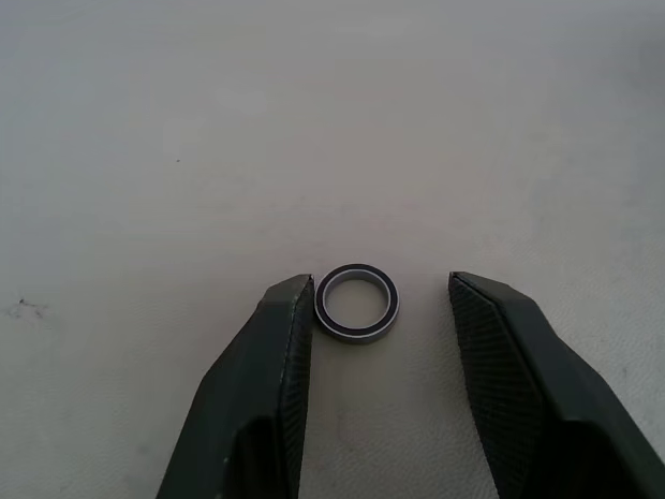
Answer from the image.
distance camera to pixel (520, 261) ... 10.7 cm
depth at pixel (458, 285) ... 10.3 cm
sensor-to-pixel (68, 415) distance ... 9.1 cm
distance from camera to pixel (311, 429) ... 8.7 cm
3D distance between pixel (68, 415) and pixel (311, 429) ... 5.3 cm
